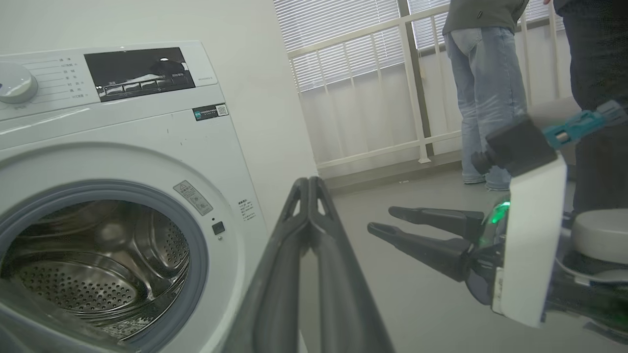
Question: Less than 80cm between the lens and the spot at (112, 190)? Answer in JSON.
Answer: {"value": true}

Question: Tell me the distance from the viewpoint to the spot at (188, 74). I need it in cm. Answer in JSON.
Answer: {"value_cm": 44.7}

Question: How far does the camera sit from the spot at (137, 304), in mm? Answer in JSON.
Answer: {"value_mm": 443}

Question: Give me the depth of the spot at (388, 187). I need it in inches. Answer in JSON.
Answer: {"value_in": 66.3}

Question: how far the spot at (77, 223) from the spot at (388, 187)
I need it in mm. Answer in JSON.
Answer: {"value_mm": 1600}

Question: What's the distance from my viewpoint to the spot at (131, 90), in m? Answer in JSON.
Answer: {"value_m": 0.394}

